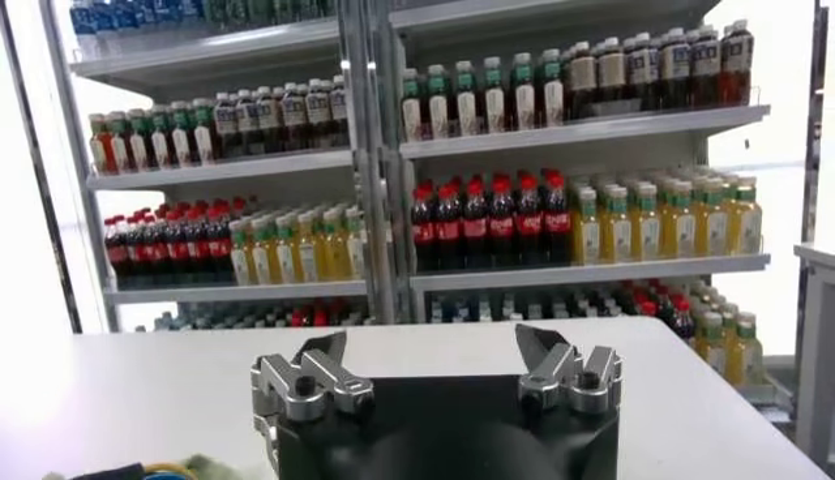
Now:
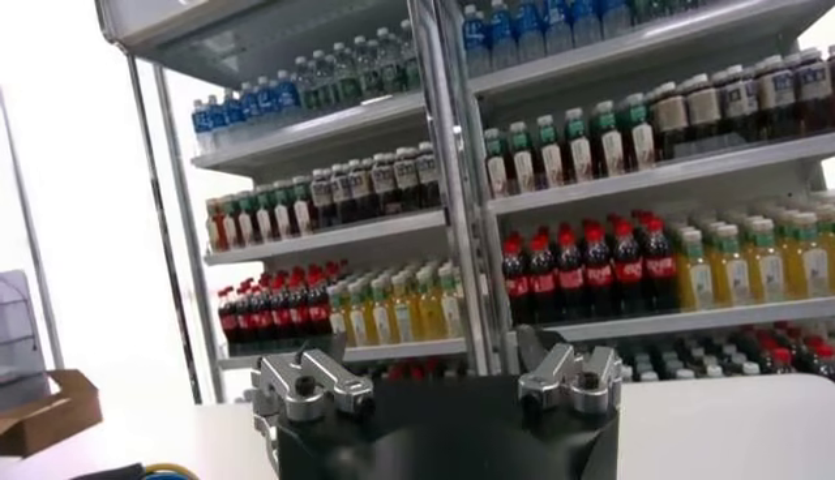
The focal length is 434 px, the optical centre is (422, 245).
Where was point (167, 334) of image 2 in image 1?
[52, 266]
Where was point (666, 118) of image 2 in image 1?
[577, 77]
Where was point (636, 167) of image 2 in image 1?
[544, 123]
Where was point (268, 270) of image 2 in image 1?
[168, 201]
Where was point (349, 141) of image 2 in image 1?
[259, 65]
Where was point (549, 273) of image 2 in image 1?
[455, 221]
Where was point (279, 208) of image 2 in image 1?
[177, 132]
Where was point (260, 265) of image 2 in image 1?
[160, 195]
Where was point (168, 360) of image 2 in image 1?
[54, 294]
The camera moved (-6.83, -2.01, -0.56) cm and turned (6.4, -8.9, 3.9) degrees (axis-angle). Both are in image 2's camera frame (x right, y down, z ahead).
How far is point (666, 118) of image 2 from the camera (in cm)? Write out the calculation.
Match in image 1: (577, 77)
Lens distortion: small
With the camera's turn undone = (577, 77) rotated by (-6.4, 8.9, -3.9) degrees = (639, 109)
Parallax in x = 639 - 666 = -27 px
Pixels from centre = 639 - 422 = 217 px
Depth = (focal length * move right - pixels from centre * move ahead) / parallax = (434 * (-6.83) - 217 * (-0.56)) / (-27) = (-2964.22 - (-121.52)) / (-27) = -2842.7 / (-27) = 105.3 cm
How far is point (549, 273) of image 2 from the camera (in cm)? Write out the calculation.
Match in image 1: (455, 221)
Lens distortion: small
With the camera's turn undone = (455, 221) rotated by (-6.4, 8.9, -3.9) degrees = (524, 265)
Parallax in x = 524 - 549 = -25 px
Pixels from centre = 524 - 422 = 102 px
Depth = (focal length * move right - pixels from centre * move ahead) / parallax = (434 * (-6.83) - 102 * (-0.56)) / (-25) = (-2964.22 - (-57.12)) / (-25) = -2907.1 / (-25) = 116.3 cm
